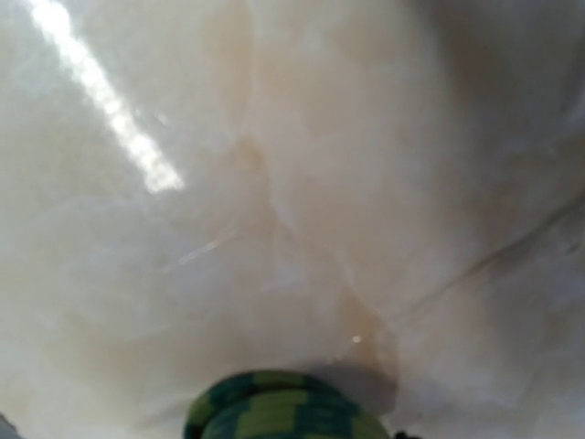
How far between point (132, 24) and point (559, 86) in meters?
0.07

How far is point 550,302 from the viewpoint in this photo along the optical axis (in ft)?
0.30

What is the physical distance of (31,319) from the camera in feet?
0.29

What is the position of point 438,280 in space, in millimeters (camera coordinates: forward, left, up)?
(88, -29, -12)

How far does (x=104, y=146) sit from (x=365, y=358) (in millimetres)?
66

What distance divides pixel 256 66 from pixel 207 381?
6.5 cm

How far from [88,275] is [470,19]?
0.08 metres

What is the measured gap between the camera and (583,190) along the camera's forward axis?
8.2cm

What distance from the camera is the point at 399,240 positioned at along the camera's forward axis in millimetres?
85

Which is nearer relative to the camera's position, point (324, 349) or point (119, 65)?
point (119, 65)

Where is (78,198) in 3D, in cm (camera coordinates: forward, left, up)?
(8.1, 3.8, 0.4)

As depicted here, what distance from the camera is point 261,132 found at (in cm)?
7.7

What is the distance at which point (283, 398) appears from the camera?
82 mm

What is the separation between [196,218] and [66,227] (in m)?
0.03

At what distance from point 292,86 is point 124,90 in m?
0.03

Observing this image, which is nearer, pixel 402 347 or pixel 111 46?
pixel 111 46

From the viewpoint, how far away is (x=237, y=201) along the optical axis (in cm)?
8.2

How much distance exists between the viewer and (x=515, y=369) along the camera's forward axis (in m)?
0.10

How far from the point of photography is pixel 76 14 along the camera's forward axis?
0.227 feet

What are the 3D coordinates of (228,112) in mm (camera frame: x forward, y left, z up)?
(76, 10, 18)
